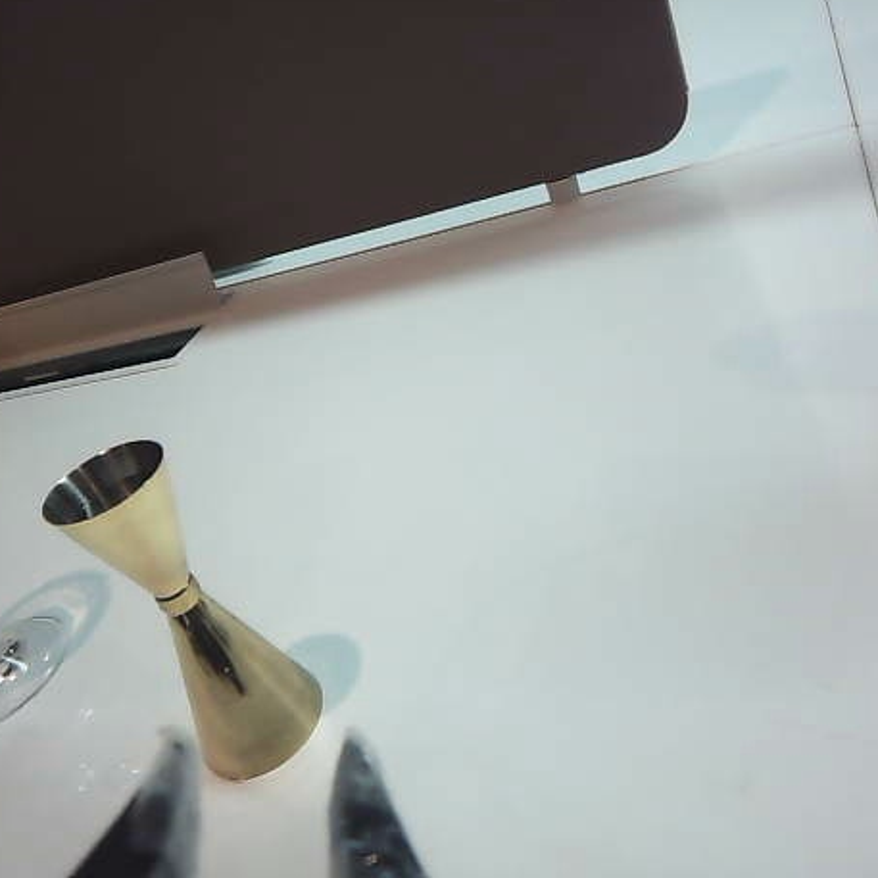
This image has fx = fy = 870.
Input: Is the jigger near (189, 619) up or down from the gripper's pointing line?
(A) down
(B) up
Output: A
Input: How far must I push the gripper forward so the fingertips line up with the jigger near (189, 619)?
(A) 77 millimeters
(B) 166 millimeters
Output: B
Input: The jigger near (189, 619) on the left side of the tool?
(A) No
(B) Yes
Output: B
